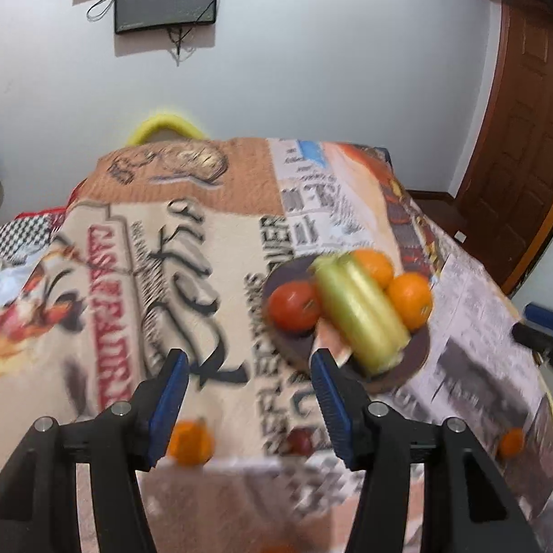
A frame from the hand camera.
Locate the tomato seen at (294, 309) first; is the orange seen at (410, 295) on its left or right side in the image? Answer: Right
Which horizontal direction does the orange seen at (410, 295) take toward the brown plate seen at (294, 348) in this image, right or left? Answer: Left
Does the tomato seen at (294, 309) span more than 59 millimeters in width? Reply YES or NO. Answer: NO
